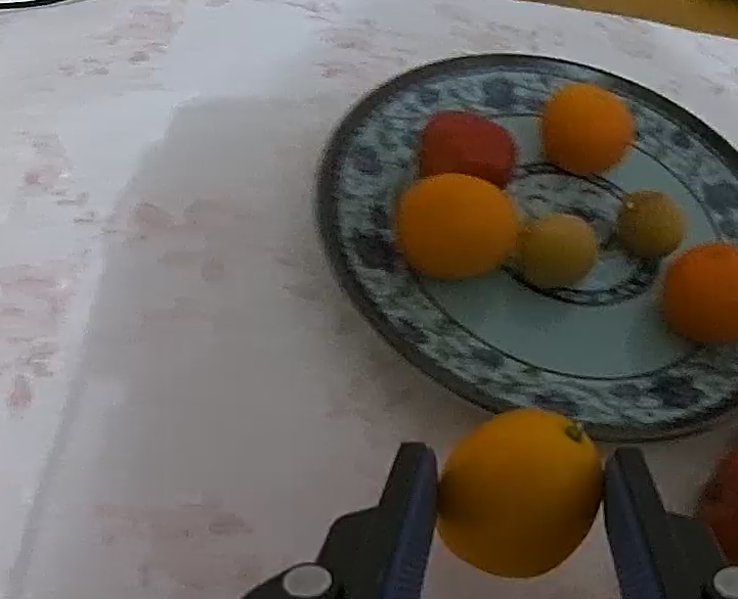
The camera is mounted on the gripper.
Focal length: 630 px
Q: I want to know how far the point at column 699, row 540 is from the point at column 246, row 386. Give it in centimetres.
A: 12.8 centimetres.
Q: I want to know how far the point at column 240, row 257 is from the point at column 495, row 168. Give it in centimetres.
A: 8.8 centimetres.
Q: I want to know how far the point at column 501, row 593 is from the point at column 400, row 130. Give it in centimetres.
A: 16.2 centimetres.
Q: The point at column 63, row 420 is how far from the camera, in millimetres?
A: 165 millimetres.
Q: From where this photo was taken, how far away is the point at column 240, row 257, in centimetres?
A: 20.2 centimetres.
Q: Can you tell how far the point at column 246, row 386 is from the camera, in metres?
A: 0.175 metres.
